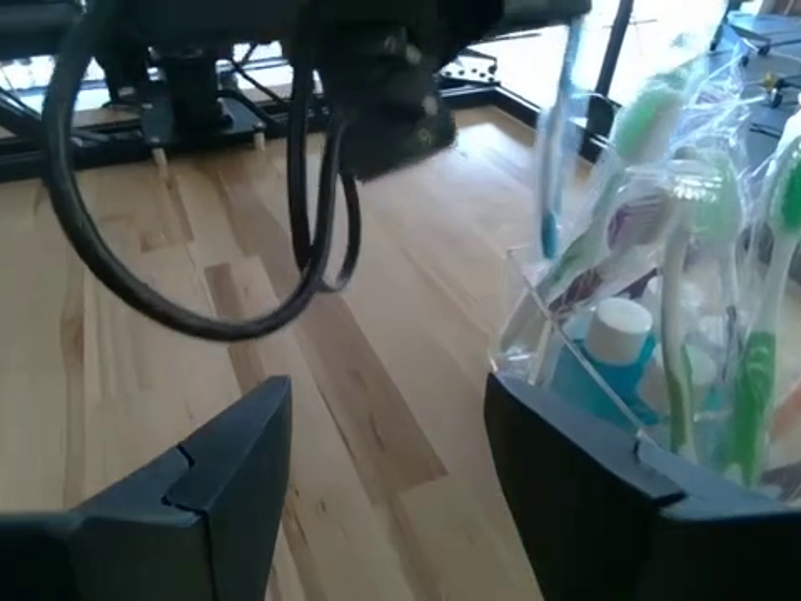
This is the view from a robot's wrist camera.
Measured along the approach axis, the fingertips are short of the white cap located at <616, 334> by 0.108 meters.
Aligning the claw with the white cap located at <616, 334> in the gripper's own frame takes 0.101 meters to the right and 0.036 meters down.
